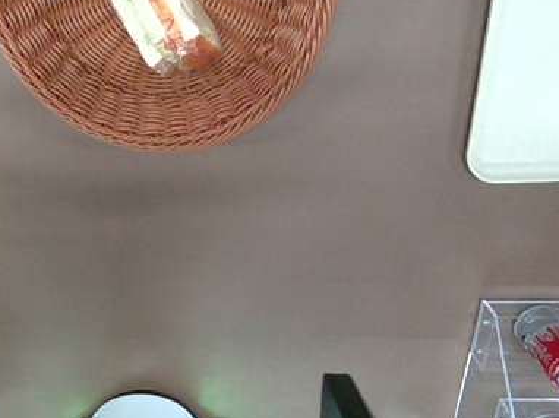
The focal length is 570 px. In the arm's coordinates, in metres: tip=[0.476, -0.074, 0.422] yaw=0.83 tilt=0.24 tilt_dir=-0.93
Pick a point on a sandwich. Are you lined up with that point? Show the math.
Sandwich: at (173, 32)
Going straight down, the gripper lands at: (205, 86)
Gap right in the image ≈ -0.019 m
Gap up in the image ≈ 0.062 m
Image right, in the arm's axes = (cos(yaw), sin(yaw)) = (cos(0.83), sin(0.83)) = (0.675, 0.738)
Image up, in the arm's axes = (-sin(yaw), cos(yaw)) = (-0.738, 0.675)
Move = gap right × image right + gap up × image up = -0.019 × (0.675, 0.738) + 0.062 × (-0.738, 0.675) = (-0.059, 0.028) m
Goal = tip + move = (0.476, -0.074) + (-0.059, 0.028) = (0.417, -0.046) m
Length of the move = √((-0.059)² + 0.028²) = 0.065 m
Lined up (within 0.02 m)? 0.065 ≥ 0.02, so no
